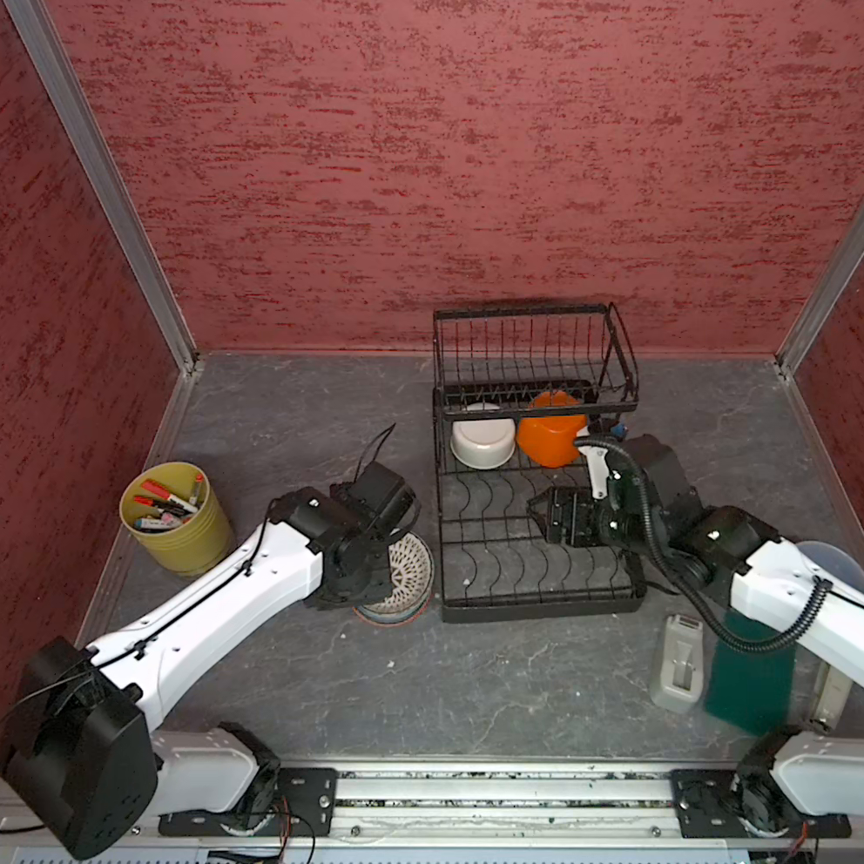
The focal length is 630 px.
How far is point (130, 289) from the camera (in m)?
1.083
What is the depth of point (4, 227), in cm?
77.9
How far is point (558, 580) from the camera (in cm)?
93.0
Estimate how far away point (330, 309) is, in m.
1.188
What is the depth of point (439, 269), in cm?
110.9
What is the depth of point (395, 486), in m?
0.665
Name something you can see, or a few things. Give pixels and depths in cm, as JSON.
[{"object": "yellow-green pen cup", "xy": [171, 509], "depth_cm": 90.4}]
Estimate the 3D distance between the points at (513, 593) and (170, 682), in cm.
54.6
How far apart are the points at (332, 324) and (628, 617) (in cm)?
74.1
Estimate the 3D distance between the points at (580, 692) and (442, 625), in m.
0.206
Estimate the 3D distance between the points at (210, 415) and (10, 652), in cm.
47.8
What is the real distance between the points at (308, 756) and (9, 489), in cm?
49.9
